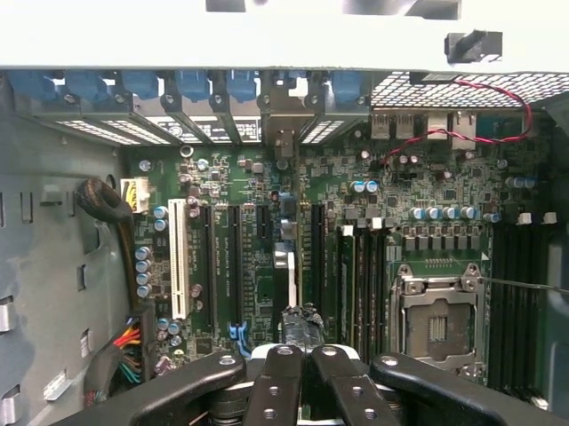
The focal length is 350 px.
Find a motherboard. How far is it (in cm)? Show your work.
Position in the image: (386, 232)
Opposite edges: (135, 236), (494, 254)
Size in the image = √((494 - 135)² + (254 - 236)²) = 359 px
Physical size ≈ 27.6 cm
Depth = focal length · physical size / size in the image = 350 · 27.6 / 359 = 26.9 cm
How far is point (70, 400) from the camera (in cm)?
18.3
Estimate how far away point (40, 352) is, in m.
0.16
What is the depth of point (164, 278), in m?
0.26
